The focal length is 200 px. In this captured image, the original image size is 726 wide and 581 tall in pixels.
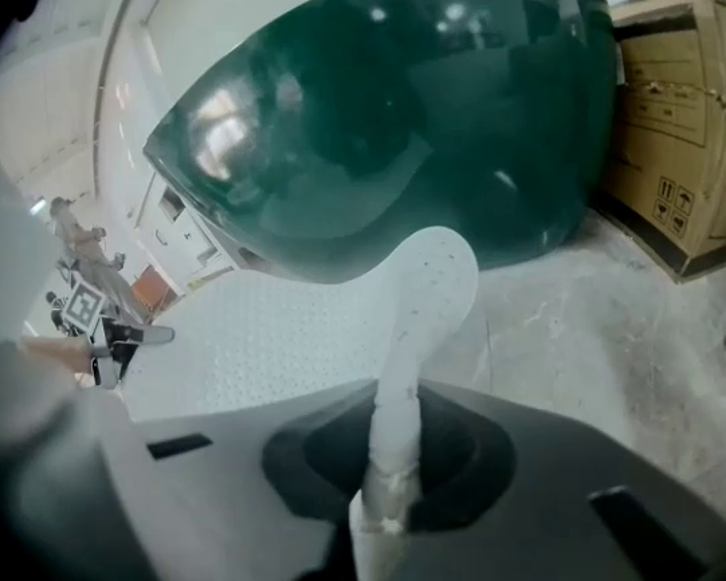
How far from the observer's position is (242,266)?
967 mm

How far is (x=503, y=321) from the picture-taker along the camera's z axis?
1.024 feet

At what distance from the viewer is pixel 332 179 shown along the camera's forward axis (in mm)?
304

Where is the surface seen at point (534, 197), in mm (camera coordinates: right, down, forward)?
(289, -158, 250)

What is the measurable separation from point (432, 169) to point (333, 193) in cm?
16.8

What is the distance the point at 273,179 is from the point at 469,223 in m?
0.360

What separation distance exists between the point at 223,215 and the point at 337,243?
27.7 cm

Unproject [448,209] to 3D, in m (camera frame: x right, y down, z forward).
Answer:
(0.144, -0.137, 0.307)

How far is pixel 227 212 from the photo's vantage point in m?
0.398

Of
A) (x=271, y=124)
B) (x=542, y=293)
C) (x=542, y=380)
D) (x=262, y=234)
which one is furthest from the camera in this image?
(x=262, y=234)

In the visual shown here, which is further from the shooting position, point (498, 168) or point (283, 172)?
point (283, 172)

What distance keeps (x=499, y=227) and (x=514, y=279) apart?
0.415 ft

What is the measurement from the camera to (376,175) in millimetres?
285

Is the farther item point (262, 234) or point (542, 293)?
point (262, 234)

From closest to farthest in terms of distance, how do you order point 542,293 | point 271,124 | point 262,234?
point 271,124, point 542,293, point 262,234

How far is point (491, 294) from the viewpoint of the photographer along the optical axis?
36.3cm

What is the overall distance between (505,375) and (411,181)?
33.7 cm

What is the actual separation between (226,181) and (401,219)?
0.354m

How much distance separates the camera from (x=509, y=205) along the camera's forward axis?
27.3 centimetres

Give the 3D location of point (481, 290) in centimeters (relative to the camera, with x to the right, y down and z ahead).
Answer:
(24.8, 0.2, 38.2)

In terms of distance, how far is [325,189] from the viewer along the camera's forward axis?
1.058 feet

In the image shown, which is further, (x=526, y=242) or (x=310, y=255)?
(x=310, y=255)

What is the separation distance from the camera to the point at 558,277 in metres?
0.300
